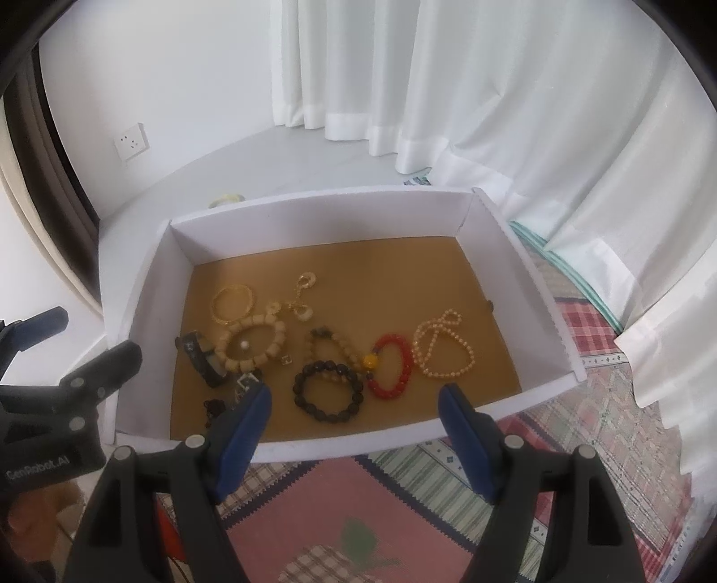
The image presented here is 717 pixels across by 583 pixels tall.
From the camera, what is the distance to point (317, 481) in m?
0.25

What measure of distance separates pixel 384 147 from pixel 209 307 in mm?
543

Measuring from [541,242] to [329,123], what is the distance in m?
0.60

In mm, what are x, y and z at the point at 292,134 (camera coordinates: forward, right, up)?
(706, -188, 535)

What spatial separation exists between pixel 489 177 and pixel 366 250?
0.953 feet

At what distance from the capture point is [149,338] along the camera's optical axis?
25.8cm

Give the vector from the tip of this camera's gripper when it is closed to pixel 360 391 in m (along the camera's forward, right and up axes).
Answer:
(0.160, 0.005, -0.052)

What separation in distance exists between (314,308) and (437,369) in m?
0.17

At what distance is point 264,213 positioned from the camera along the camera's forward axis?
34.7cm

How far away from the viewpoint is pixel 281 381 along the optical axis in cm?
30.3

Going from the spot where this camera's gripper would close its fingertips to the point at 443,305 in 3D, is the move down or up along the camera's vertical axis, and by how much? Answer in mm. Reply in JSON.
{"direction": "up", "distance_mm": 42}

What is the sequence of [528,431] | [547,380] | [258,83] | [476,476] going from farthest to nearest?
1. [258,83]
2. [528,431]
3. [547,380]
4. [476,476]

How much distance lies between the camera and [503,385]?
11.93 inches

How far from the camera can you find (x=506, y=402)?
0.20m

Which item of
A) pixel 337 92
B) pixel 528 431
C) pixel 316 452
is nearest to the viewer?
pixel 316 452

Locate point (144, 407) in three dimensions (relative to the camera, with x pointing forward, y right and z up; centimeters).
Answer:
(22.0, -22.8, -10.6)

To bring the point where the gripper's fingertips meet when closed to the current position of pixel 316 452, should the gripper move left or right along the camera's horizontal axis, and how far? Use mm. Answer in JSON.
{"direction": "left", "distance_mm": 28}

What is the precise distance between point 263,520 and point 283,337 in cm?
21.8

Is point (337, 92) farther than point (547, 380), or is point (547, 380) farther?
point (337, 92)

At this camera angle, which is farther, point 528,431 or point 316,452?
point 528,431

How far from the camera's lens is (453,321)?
35.2 cm

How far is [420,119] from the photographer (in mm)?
452

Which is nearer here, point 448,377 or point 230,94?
point 448,377

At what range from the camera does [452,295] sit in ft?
1.23

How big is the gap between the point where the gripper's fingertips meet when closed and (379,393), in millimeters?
177

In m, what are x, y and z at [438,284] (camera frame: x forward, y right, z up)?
(0.384, 0.121, 0.035)

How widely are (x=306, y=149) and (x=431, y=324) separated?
0.58m
